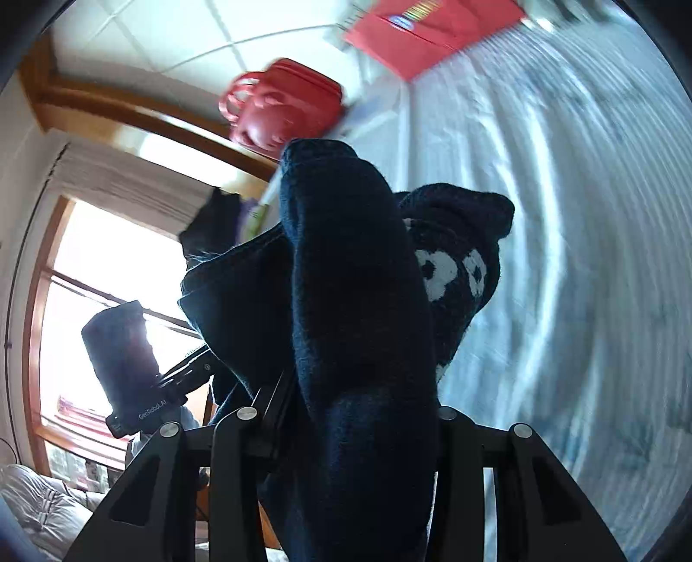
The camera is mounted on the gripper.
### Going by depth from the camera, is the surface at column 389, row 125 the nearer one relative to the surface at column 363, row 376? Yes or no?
no

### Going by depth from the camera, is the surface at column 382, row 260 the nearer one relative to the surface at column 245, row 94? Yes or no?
yes

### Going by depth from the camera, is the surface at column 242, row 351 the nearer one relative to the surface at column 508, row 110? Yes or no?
yes

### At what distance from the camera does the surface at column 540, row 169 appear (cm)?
13.6 centimetres

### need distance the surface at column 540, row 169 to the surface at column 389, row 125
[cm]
27.9 centimetres

